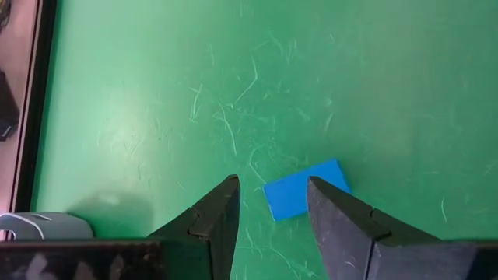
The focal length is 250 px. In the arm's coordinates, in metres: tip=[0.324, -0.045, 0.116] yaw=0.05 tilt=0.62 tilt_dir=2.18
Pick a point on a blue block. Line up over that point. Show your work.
Blue block: at (285, 190)
Spot straight below the gripper: (310, 185)
Error right in the picture ≈ -0.014 m
Error up in the picture ≈ -0.003 m
Picture right, in the arm's axes = (cos(yaw), sin(yaw)) = (cos(0.05), sin(0.05)) = (0.999, 0.050)
Picture up, in the arm's axes = (-sin(yaw), cos(yaw)) = (-0.050, 0.999)
Move = error right × picture right + error up × picture up = -0.014 × (0.999, 0.050) + (-0.003) × (-0.050, 0.999) = (-0.014, -0.004) m
New position = tip + move = (0.324, -0.045) + (-0.014, -0.004) = (0.310, -0.049) m
Length of the move = √((-0.014)² + (-0.004)²) = 0.015 m
Lined up already (within 0.02 m)? 0.015 < 0.02, so yes
